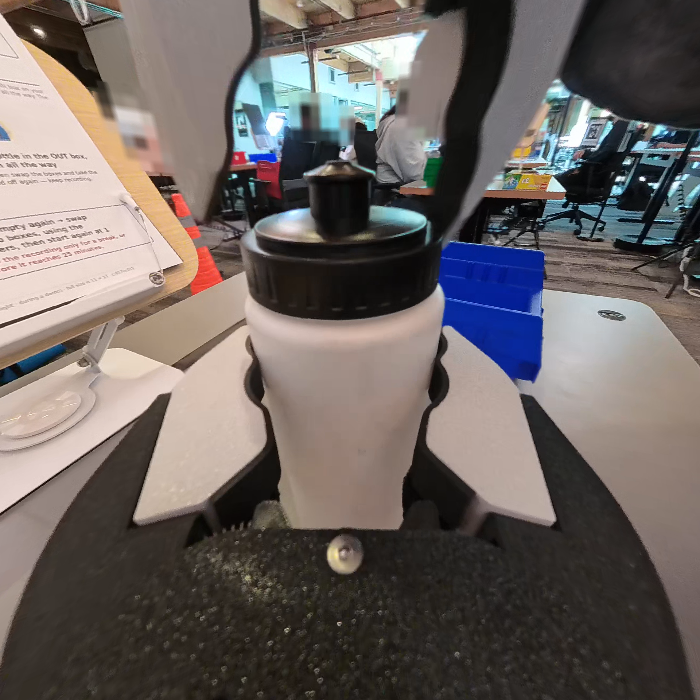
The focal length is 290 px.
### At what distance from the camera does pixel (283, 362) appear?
90 millimeters

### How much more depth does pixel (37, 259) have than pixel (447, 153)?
126 millimeters

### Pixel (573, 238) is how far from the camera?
3228 millimeters

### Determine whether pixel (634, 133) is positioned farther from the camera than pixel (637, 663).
yes

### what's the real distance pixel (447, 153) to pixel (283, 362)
85 millimeters

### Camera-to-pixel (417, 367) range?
96 millimeters

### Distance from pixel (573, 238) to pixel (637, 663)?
4193 millimeters

